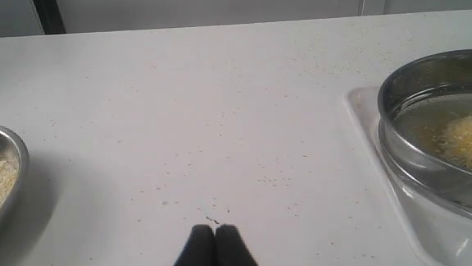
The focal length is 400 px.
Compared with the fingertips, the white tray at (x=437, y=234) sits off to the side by 175 millimetres right.
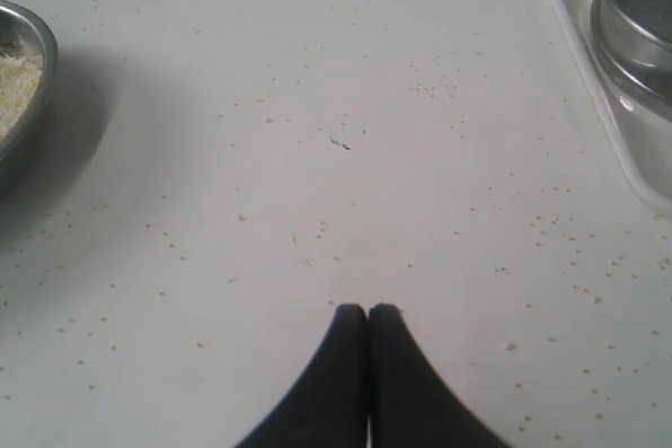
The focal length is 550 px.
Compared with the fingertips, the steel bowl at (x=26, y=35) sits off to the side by 218 millimetres left.
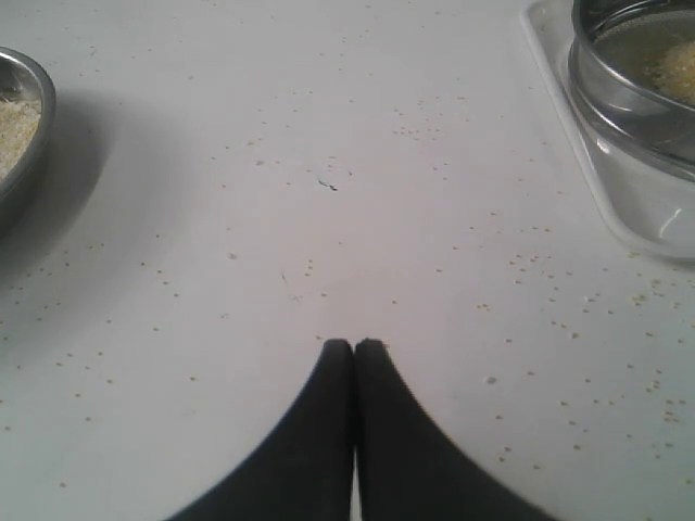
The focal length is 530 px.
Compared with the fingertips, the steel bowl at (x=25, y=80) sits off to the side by 218 millimetres left.
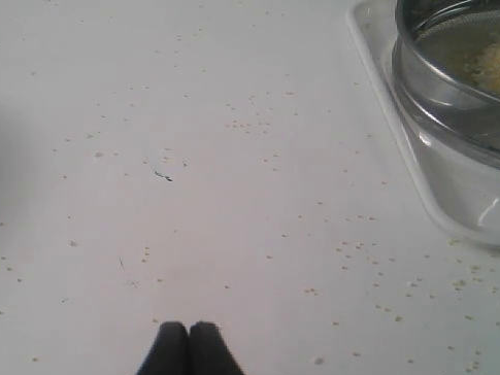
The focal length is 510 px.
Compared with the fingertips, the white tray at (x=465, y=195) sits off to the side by 164 millimetres right.
